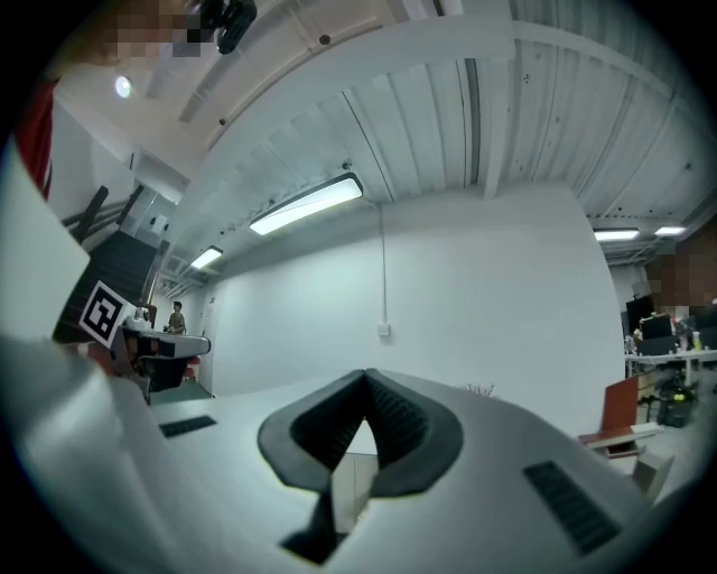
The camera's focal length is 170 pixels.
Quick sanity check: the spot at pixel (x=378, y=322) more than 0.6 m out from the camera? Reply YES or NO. YES
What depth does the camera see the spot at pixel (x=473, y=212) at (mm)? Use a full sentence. The distance between the lens and the spot at pixel (x=473, y=212) is 1262 mm.
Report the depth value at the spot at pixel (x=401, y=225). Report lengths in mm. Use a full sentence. The depth of the spot at pixel (x=401, y=225) is 1505 mm.
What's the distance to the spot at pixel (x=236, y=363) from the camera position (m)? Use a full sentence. From where the picture was taken, the spot at pixel (x=236, y=363) is about 1.848 m away.
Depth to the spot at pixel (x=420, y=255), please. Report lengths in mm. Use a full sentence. In camera coordinates, the spot at pixel (x=420, y=255) has a depth of 1338 mm.
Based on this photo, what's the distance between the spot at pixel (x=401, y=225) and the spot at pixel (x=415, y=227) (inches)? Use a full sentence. The spot at pixel (x=401, y=225) and the spot at pixel (x=415, y=227) sit about 5.1 in from each other.
